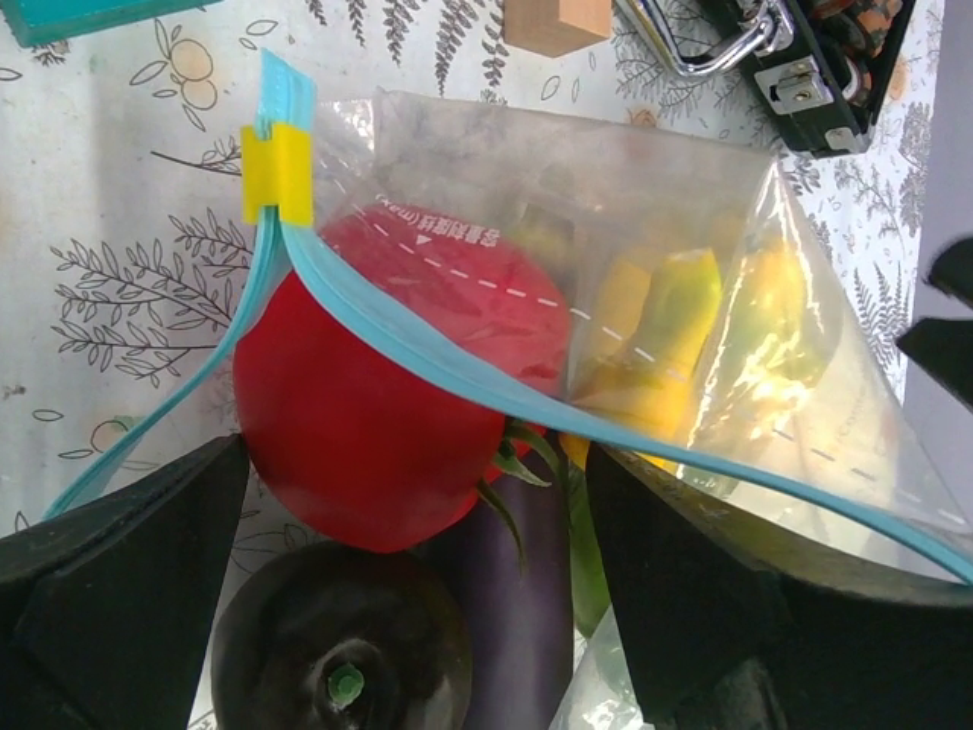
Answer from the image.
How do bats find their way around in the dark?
Most bats make high-pitched sounds and listen for the echoes.

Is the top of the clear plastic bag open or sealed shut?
open

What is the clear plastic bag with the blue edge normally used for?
storing food

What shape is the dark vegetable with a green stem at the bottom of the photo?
round

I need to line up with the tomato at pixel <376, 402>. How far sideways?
0.7 cm to the left

